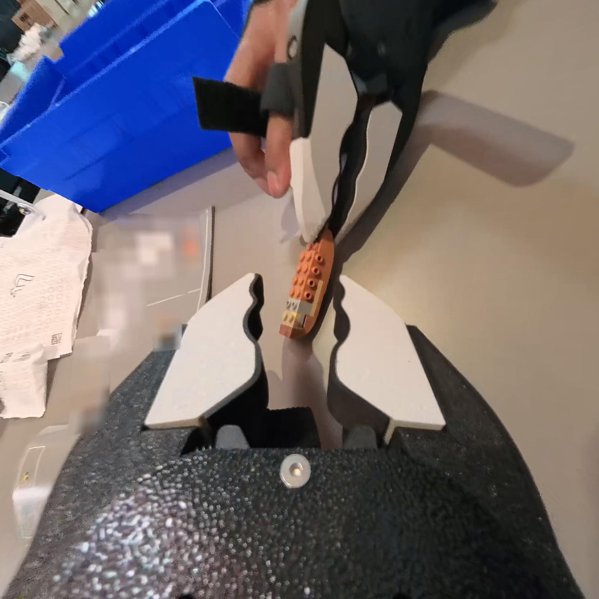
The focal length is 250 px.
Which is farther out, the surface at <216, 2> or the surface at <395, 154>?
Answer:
the surface at <216, 2>
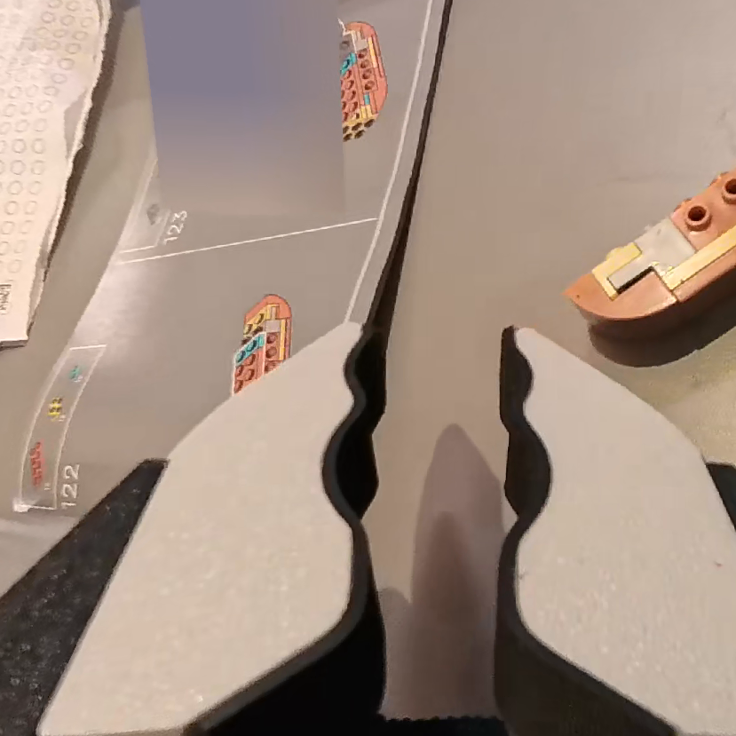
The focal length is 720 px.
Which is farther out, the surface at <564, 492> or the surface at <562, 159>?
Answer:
the surface at <562, 159>
